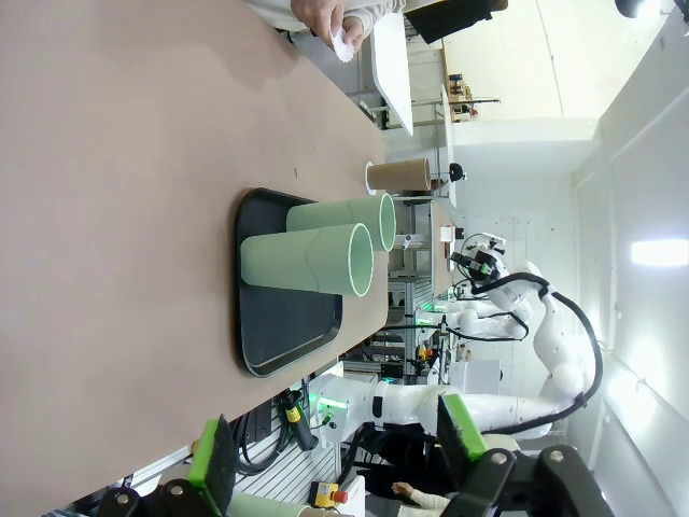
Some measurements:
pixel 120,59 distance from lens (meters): 0.289
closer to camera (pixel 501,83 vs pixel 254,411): pixel 254,411
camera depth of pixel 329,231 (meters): 0.447
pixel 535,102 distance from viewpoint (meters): 3.083
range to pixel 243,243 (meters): 0.500
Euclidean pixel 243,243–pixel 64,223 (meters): 0.259
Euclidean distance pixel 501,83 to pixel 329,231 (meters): 3.570
